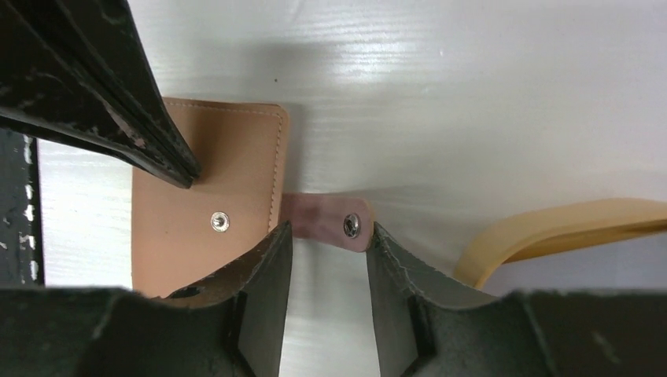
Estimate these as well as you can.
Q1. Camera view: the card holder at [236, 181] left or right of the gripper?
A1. left

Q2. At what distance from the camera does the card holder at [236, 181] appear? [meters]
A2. 0.15

